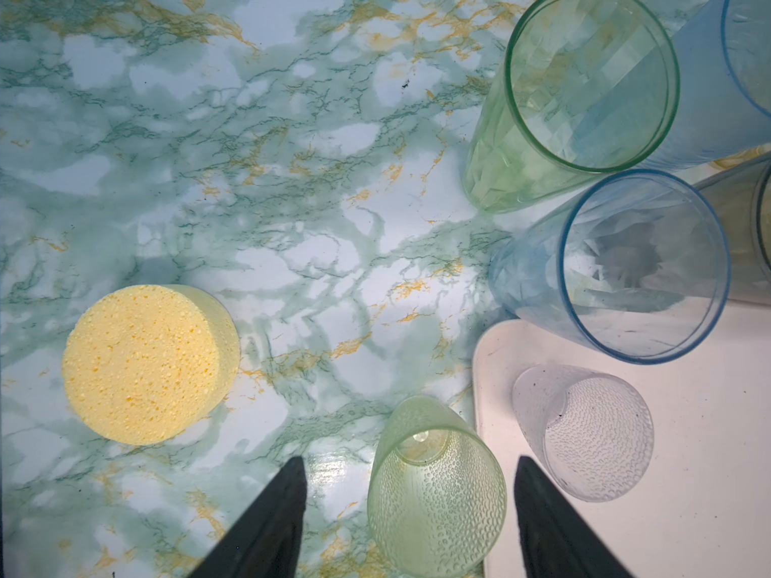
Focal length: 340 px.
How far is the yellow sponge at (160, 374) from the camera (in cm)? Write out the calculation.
True size: about 10.1 cm
Edges: (106, 295), (193, 422)
Size in pixels = sqrt((193 - 106)^2 + (422 - 295)^2) = 154 px
Distance from the camera = focal length * true size / size in pixels = 340 * 10.1 / 154 = 22.3 cm
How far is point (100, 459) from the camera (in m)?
0.261
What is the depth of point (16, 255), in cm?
26.1
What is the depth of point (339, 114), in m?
0.283
